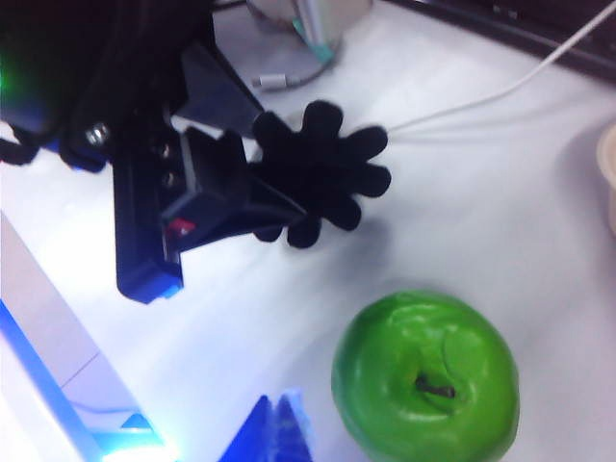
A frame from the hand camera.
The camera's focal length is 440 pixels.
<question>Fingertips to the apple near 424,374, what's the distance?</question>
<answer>10.2 cm</answer>
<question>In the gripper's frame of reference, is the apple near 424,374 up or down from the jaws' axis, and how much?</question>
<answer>down: 6.2 cm</answer>
